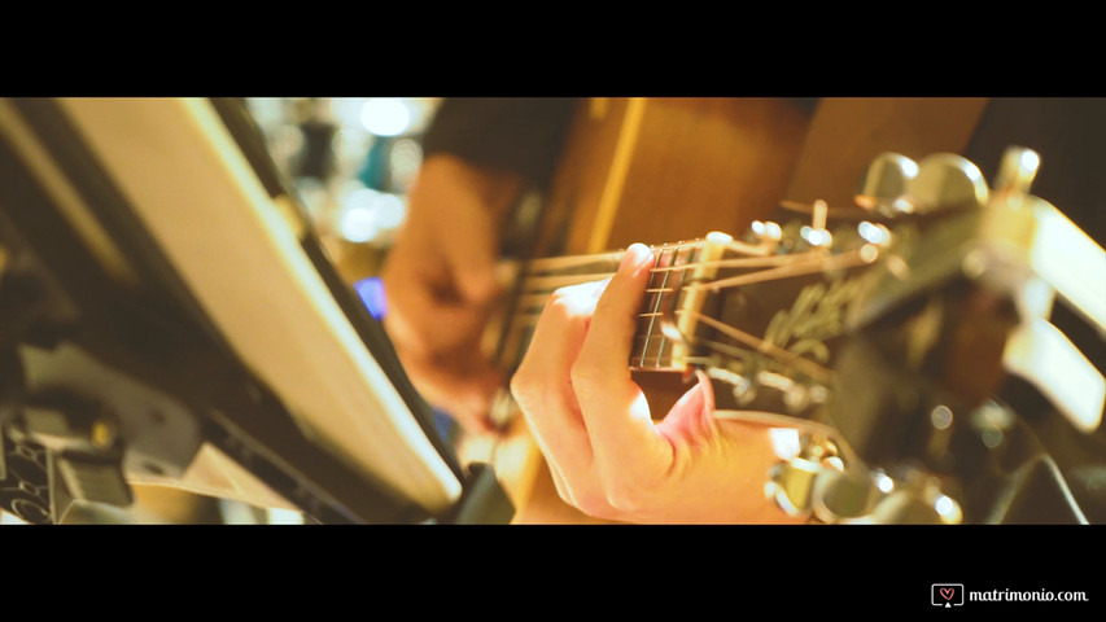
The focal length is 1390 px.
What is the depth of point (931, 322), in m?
0.66
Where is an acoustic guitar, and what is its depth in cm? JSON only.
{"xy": [855, 336], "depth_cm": 69.5}
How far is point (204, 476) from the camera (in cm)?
98.2
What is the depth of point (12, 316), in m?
0.91
